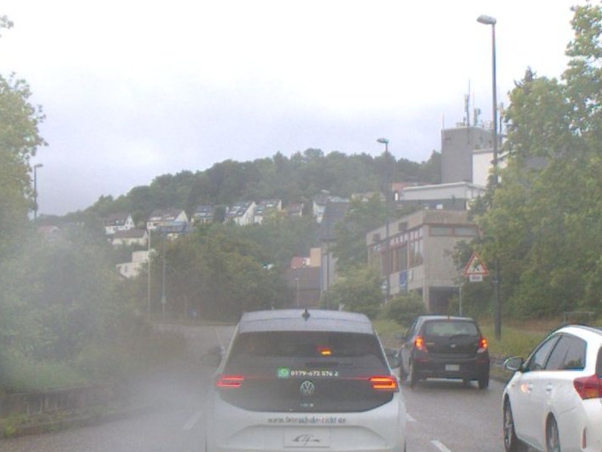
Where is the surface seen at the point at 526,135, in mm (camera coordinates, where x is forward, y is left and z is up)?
(37415, -6121, 2329)

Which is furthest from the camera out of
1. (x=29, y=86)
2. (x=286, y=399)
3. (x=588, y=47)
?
(x=29, y=86)

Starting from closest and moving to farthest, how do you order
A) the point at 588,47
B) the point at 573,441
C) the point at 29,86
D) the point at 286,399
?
the point at 286,399
the point at 573,441
the point at 588,47
the point at 29,86

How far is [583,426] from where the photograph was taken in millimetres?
12186

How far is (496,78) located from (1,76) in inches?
1557

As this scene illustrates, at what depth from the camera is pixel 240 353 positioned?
11280 mm

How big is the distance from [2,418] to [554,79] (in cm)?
2323

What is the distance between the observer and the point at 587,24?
39.8 metres

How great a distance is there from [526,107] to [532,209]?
14.1 feet

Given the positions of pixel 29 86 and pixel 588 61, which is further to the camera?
pixel 29 86

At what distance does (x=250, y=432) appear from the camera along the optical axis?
11121 mm

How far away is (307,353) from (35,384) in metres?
7.68

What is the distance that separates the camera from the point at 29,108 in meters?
68.0

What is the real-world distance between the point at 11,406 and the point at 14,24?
51.9 m

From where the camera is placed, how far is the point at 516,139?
37677 mm

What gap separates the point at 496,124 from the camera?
43.3 metres

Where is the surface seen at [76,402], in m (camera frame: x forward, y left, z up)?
(18.90, 3.08, -2.30)

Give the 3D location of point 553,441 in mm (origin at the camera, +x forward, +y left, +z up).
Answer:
(13318, -2467, -2004)

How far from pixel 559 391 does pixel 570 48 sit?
2612 cm

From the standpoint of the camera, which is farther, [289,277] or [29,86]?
[29,86]

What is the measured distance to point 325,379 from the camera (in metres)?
11.2

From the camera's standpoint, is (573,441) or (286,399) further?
(573,441)

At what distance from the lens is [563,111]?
35949mm
